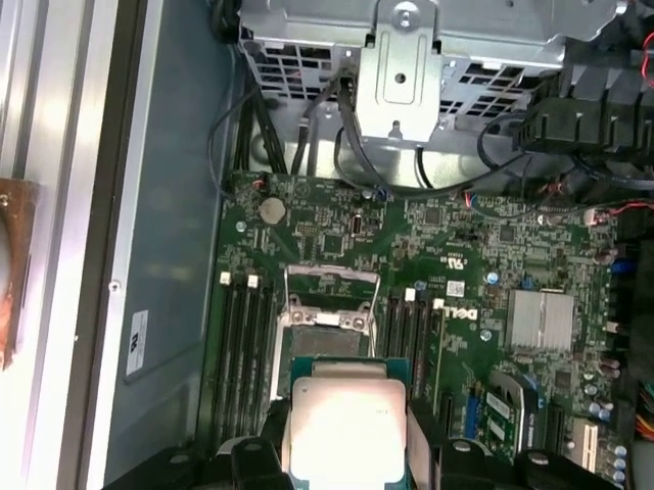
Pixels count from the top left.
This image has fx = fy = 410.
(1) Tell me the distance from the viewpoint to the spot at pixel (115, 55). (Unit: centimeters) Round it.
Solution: 17 cm
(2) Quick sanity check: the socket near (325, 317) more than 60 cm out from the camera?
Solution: No
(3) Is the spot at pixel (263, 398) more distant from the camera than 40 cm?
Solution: No
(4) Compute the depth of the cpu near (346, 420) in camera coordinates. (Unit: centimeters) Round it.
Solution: 15 cm
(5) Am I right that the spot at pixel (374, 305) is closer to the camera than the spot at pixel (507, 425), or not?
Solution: No
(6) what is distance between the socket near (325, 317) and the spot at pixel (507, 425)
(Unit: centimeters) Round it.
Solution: 14 cm
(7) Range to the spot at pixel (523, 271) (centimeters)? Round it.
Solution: 31 cm
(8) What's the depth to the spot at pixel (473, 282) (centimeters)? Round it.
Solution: 31 cm
